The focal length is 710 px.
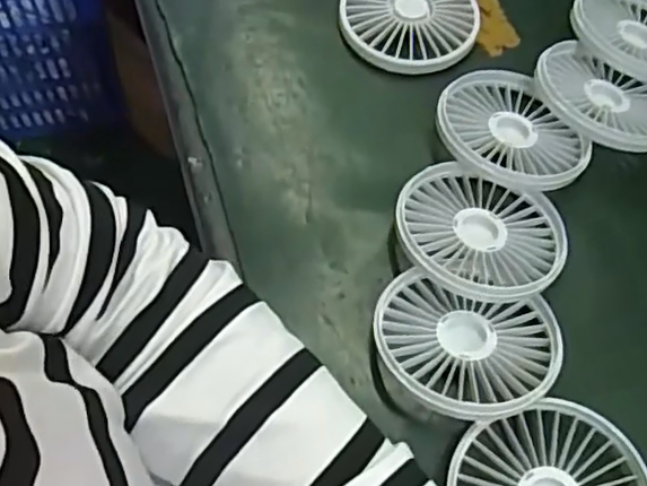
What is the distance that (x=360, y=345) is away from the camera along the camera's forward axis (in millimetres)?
354

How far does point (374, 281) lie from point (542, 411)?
0.105 m

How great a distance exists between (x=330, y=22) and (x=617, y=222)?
21.5cm

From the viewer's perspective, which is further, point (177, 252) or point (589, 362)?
point (589, 362)

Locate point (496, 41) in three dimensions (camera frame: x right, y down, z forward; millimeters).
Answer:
(112, -130, 454)

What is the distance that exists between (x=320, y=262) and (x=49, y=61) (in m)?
0.896

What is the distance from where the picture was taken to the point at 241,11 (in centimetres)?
45.7

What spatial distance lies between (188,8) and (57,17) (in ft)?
2.237

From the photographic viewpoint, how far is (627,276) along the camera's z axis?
39.4 cm

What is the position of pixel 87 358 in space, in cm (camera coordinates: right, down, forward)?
(-8.8, 4.3, 26.7)

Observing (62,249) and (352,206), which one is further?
(352,206)

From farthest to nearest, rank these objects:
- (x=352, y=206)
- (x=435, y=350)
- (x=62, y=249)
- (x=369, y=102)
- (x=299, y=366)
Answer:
(x=369, y=102), (x=352, y=206), (x=435, y=350), (x=299, y=366), (x=62, y=249)

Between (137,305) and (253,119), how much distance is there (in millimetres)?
171

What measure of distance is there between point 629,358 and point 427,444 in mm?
129

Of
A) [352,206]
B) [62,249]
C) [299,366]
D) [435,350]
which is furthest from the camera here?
[352,206]

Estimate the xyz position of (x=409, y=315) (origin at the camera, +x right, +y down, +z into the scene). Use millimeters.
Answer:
(43, 36, 352)

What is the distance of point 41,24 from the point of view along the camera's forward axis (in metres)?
1.051

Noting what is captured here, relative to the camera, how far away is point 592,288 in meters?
0.387

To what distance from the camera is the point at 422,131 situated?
0.415 metres

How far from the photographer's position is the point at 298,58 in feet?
1.440

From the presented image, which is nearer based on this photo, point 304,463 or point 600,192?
point 304,463

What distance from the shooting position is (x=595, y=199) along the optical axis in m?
0.404

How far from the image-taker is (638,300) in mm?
391
